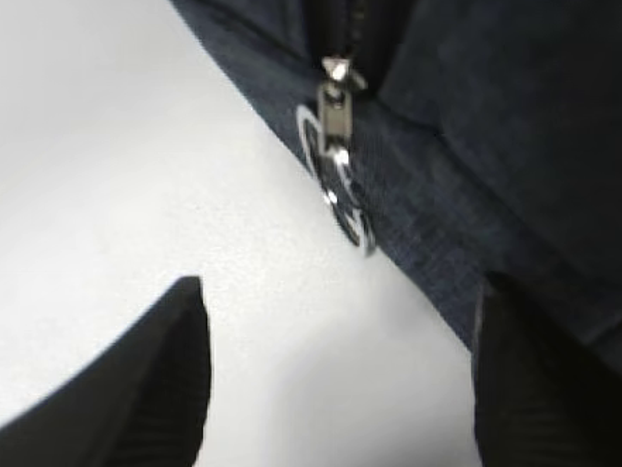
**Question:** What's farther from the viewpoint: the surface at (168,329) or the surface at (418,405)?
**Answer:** The surface at (418,405).

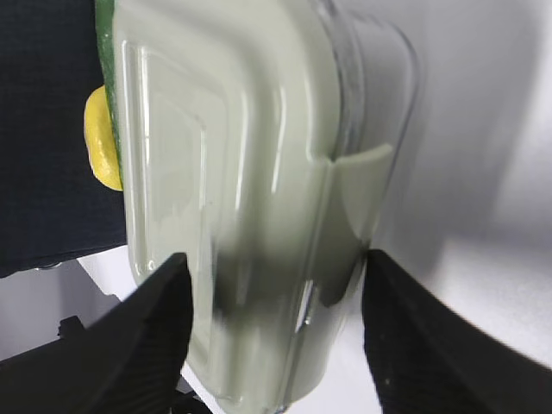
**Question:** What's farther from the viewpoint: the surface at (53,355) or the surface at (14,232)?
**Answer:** The surface at (14,232).

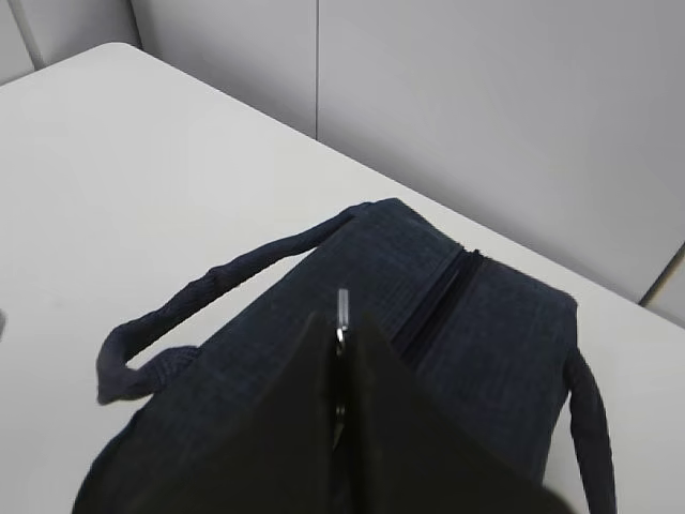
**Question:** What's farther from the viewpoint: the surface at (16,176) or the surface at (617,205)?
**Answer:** The surface at (16,176).

